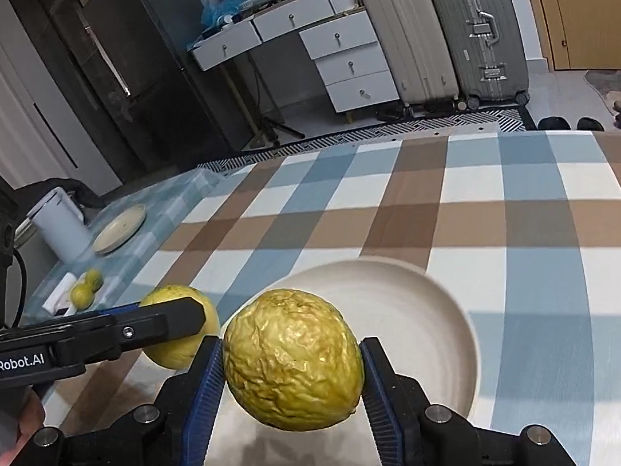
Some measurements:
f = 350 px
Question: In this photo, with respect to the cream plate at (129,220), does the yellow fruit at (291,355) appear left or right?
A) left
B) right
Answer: B

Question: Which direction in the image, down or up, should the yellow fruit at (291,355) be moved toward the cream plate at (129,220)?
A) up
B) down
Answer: A

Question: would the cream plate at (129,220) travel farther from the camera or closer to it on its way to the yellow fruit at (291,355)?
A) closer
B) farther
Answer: A

